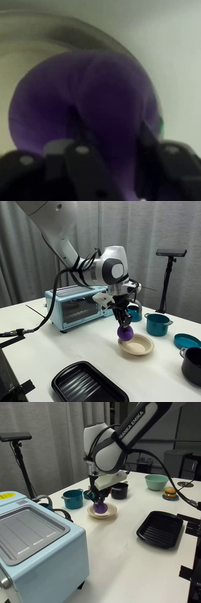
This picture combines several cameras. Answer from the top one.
* **further back: the spot at 63,171 or the spot at 164,38:** spot at 164,38
* **the spot at 15,78 depth (inches):** 10.0
* **straight-line distance the spot at 31,37 to the spot at 63,171 (inches):** 3.9
* **camera range to the spot at 31,37 (inches):** 7.9
* **lens-to-spot at 101,49 distance (inches):** 8.2
* **depth at the spot at 70,61 (inches):** 7.1
* **estimated depth of the spot at 197,47 (inches):** 10.2
